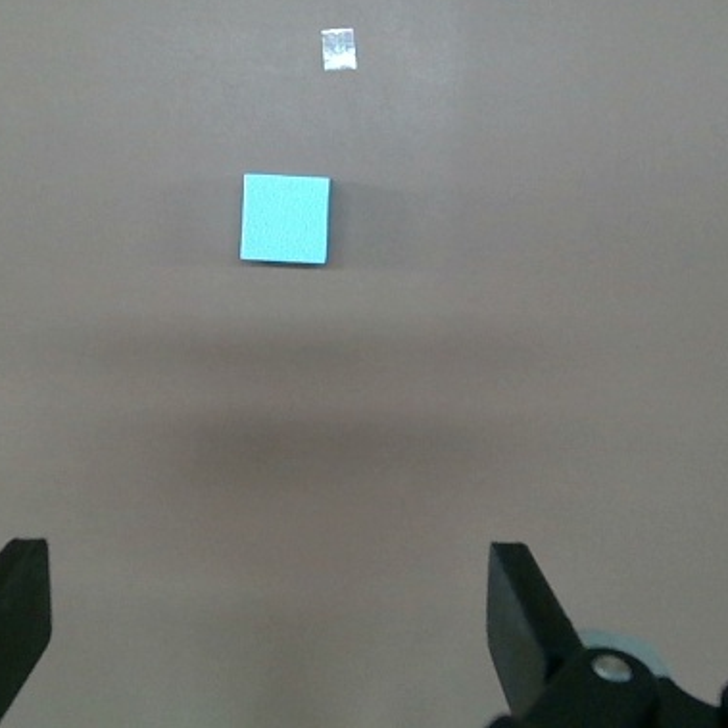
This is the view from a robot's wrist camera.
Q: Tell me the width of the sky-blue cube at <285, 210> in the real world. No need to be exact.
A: About 6 cm
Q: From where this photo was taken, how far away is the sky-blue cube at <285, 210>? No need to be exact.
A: About 52 cm
